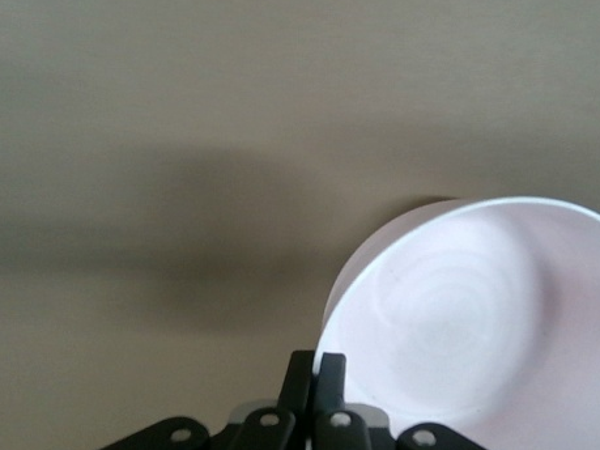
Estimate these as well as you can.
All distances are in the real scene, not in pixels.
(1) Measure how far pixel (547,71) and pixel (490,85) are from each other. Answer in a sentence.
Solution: From pixel (547,71) to pixel (490,85) it is 4.1 cm.
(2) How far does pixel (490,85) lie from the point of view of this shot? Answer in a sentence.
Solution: From the viewpoint of this photo, pixel (490,85) is 31.4 cm away.
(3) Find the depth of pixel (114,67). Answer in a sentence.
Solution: Measured from the camera, pixel (114,67) is 28.8 cm away.
